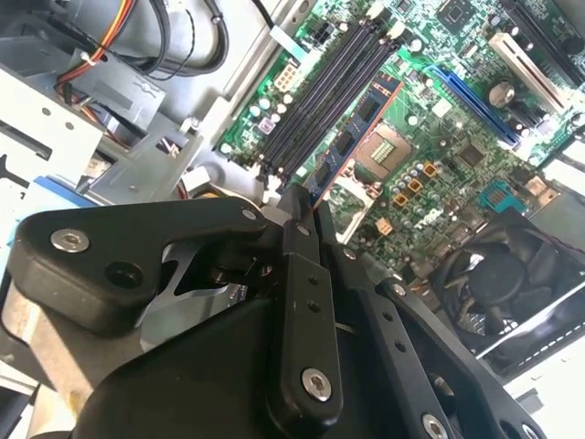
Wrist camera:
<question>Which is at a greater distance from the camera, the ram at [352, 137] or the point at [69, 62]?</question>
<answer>The point at [69, 62] is the more distant one.</answer>
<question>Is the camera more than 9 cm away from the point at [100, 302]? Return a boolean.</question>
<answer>False</answer>
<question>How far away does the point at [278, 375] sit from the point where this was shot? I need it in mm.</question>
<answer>Close to 62 mm.</answer>
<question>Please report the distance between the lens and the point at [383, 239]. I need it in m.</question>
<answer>The depth is 0.364 m.</answer>
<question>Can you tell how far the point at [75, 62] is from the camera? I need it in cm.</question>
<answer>Roughly 23.6 cm.</answer>
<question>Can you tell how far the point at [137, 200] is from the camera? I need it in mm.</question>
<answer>It's 197 mm away.</answer>
